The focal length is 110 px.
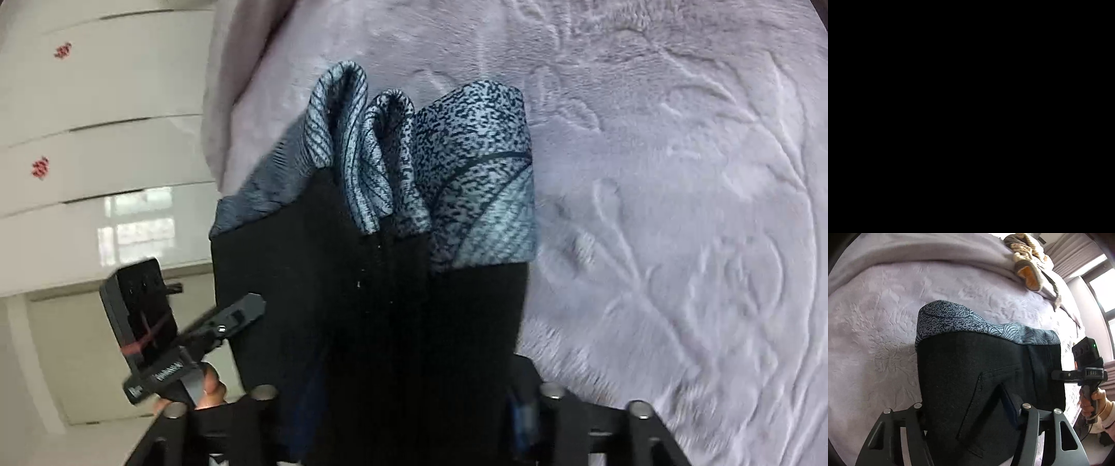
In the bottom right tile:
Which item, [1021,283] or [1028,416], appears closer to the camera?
[1028,416]

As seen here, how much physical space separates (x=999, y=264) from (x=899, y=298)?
0.25 m

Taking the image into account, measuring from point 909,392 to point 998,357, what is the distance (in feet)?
0.39

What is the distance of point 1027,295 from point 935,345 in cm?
31.3

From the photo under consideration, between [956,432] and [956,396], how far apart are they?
0.103 feet

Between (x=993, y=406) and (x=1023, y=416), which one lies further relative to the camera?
(x=993, y=406)

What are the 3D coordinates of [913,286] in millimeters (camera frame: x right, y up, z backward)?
(-103, 119, -149)

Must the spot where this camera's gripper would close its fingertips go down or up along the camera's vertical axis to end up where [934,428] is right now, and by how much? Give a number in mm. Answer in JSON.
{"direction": "down", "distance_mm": 23}

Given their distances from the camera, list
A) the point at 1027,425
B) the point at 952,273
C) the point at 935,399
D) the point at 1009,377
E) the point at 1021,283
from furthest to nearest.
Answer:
the point at 1021,283 → the point at 952,273 → the point at 1009,377 → the point at 935,399 → the point at 1027,425

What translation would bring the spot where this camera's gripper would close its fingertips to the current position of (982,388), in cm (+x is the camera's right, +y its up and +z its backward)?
(1.0, 0.2, 3.1)

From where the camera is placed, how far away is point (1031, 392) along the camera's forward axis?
0.454ft

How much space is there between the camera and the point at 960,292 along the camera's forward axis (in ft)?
0.59

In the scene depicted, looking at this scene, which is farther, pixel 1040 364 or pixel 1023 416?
pixel 1040 364

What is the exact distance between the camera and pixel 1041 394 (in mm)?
144

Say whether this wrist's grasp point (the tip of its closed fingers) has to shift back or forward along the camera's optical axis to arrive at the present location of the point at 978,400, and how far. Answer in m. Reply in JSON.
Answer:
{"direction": "back", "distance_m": 0.037}

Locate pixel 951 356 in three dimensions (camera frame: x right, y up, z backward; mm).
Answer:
(-18, -2, -92)

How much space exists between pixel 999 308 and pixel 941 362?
17.1 cm

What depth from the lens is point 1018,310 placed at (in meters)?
0.22

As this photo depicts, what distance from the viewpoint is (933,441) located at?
0.06 meters

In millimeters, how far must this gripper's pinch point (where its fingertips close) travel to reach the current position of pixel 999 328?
74

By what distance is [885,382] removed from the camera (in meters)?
0.11

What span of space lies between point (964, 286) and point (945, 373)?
17.8 centimetres

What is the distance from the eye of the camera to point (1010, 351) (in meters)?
0.14

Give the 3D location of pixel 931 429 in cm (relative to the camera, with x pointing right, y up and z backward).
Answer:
(-3.2, -5.8, -6.6)

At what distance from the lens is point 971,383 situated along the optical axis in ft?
0.31

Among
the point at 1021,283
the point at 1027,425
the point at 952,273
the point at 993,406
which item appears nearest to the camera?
the point at 1027,425

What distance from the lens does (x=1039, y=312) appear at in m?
0.27
